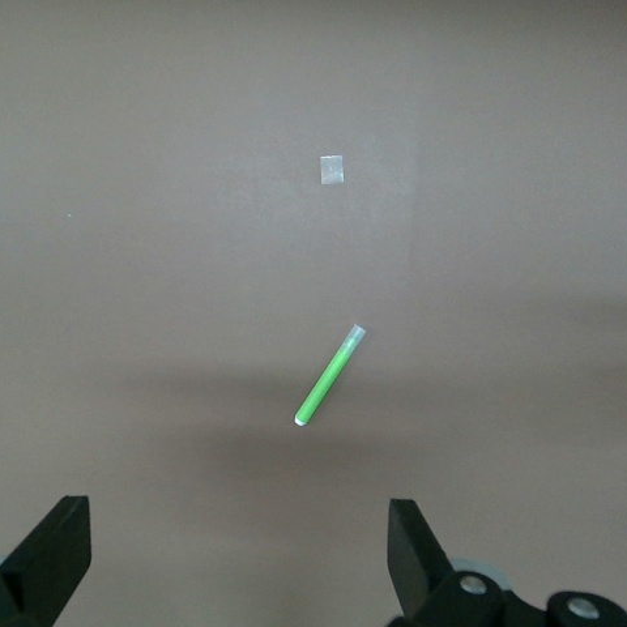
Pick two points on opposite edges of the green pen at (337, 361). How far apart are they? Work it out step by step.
Real size ≈ 12.8 cm
Opposite edges: (298, 423), (360, 328)
Size in pixels = √((360 − 298)² + (423 − 328)²) = 113 px
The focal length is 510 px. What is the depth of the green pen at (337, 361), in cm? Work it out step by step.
Depth = focal length × real size / size in pixels = 510 × 12.8 / 113 = 57.8 cm
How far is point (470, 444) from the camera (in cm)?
57.5
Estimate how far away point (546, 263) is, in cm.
54.9
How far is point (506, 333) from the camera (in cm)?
56.0
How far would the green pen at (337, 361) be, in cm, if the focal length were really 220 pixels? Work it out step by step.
Depth = focal length × real size / size in pixels = 220 × 12.8 / 113 = 24.9 cm
